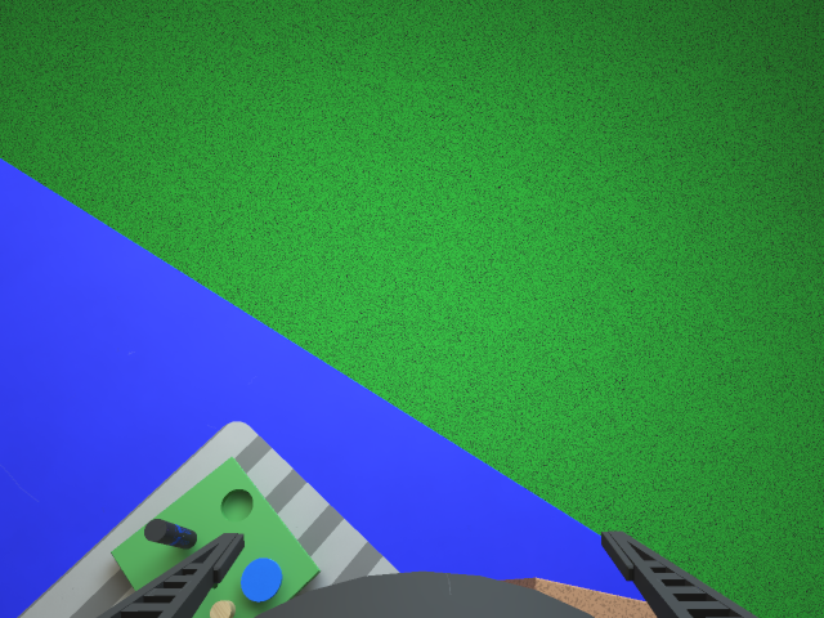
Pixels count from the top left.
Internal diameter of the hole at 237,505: 0.023m
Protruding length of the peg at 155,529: 0.067m
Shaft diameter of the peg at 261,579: 0.026m
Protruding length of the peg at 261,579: 0.007m
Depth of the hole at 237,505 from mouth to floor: 0.008m
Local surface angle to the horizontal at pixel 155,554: 0 deg
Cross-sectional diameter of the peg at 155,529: 0.013m
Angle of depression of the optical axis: 62 deg
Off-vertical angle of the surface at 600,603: 90 deg
